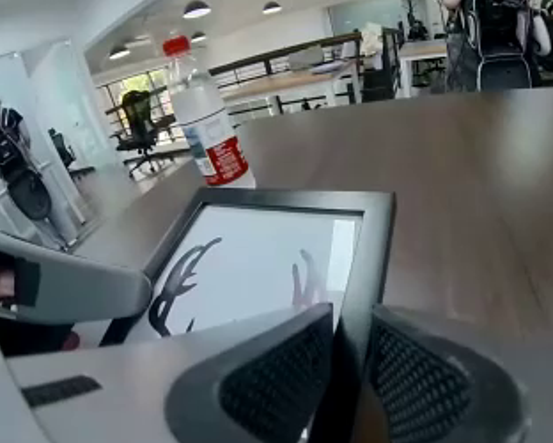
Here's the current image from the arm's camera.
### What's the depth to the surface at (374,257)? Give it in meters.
It's roughly 0.122 m from the lens.

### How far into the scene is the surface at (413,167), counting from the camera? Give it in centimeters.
It's roughly 30.7 cm from the lens.

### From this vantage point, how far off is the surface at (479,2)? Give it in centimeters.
About 72.1 cm from the camera.

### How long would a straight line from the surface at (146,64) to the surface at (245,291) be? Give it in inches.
About 228.5 in.

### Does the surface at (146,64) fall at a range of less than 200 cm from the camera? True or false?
false

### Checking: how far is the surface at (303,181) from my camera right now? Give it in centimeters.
That's 37.5 cm.

